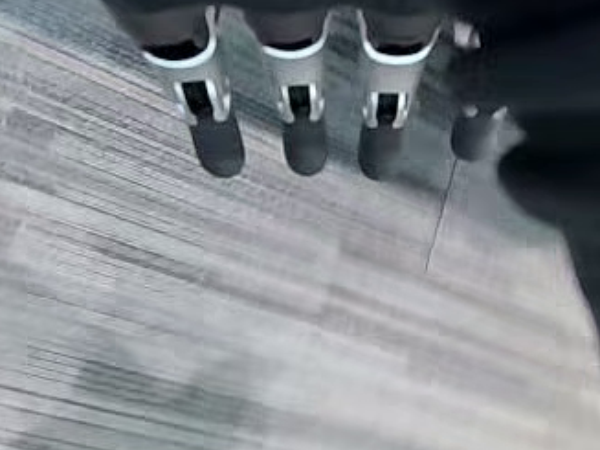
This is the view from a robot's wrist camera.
Query: Depth reading at the spot at pixel column 77, row 135? I need it in centimeters. Answer in JSON.
Result: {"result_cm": 50.6}
Query: Distance of the spot at pixel column 569, row 188 from the lens? I need it in centimeters. Answer in JSON.
Result: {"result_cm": 6.3}
Query: Estimate the distance from the camera to the spot at pixel column 127, row 254. I need it in centimeters. Answer in JSON.
Result: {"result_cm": 52.2}
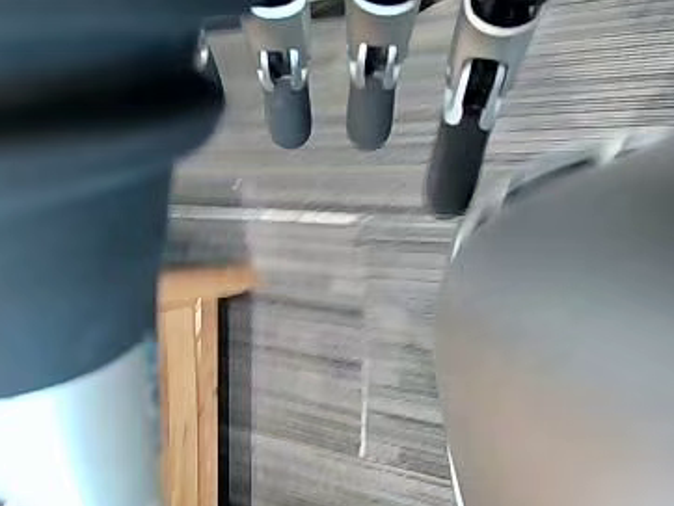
Query: Depth reading at the spot at pixel column 120, row 250? I need it in centimeters. Answer in JSON.
Result: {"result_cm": 6.1}
Query: Distance of the spot at pixel column 622, row 172 from the lens? I need it in centimeters. Answer in JSON.
Result: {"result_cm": 12.9}
Query: Estimate the distance from the camera to the spot at pixel column 589, row 36. I need it in centimeters. Answer in JSON.
Result: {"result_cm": 55.7}
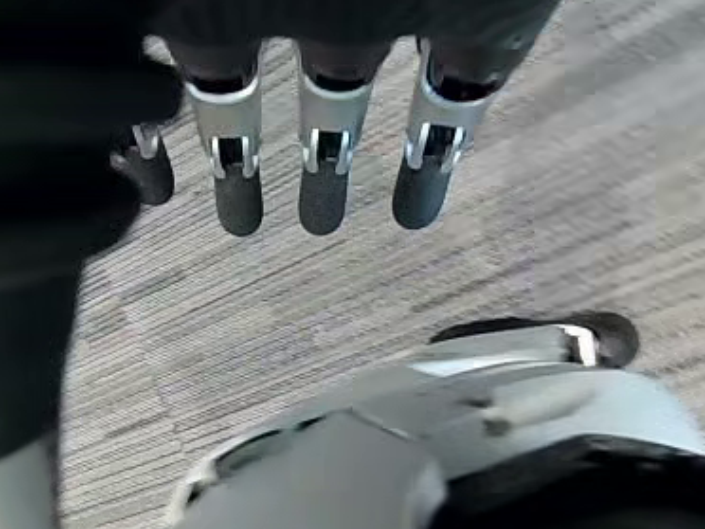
Query: Depth reading at the spot at pixel column 44, row 510? I need it in centimeters. Answer in JSON.
Result: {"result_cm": 5.8}
Query: Distance of the spot at pixel column 156, row 74 from the lens? I need it in centimeters. Answer in JSON.
Result: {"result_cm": 5.6}
Query: Estimate the distance from the camera to the spot at pixel column 38, row 507. I need it in centimeters. Answer in JSON.
Result: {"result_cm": 5.8}
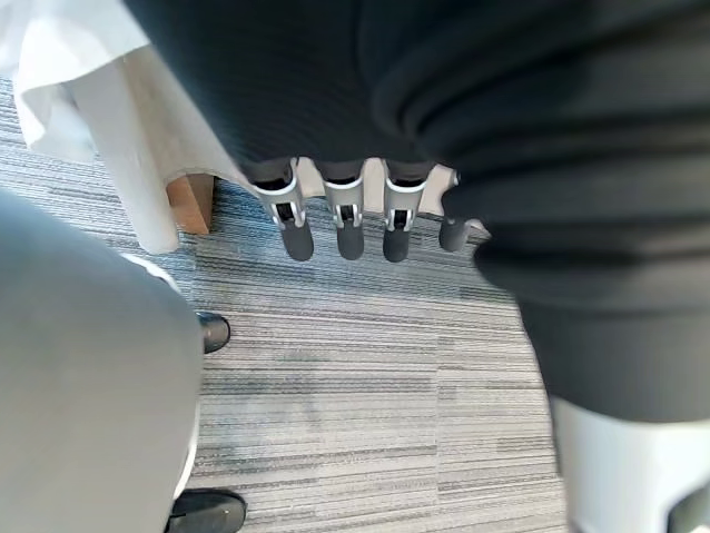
Query: Depth reading at the spot at pixel column 599, row 507? I need it in centimeters. Answer in JSON.
Result: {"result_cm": 6.7}
Query: Distance of the spot at pixel column 341, row 339 from the lens? I need it in centimeters. Answer in JSON.
Result: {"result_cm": 59.8}
Query: Estimate the distance from the camera to the spot at pixel column 206, row 50. I need it in centimeters. Answer in JSON.
Result: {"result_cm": 6.5}
